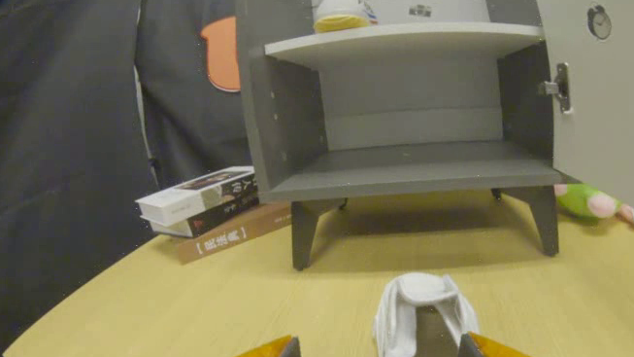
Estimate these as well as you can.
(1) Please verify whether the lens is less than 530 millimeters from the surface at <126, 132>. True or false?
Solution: False
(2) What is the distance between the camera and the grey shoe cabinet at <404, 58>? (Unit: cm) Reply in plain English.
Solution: The grey shoe cabinet at <404, 58> is at a depth of 48 centimeters.
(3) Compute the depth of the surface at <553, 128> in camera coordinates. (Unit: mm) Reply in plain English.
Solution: Seen from the camera, the surface at <553, 128> lies at a depth of 281 millimeters.
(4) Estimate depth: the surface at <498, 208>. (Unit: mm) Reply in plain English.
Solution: In camera coordinates, the surface at <498, 208> has a depth of 514 millimeters.
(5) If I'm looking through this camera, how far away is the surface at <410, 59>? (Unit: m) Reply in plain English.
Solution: The distance from the camera to the surface at <410, 59> is 0.49 meters.
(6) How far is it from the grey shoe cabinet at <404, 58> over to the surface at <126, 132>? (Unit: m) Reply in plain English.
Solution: The 3D distance between the grey shoe cabinet at <404, 58> and the surface at <126, 132> comes to 0.89 meters.
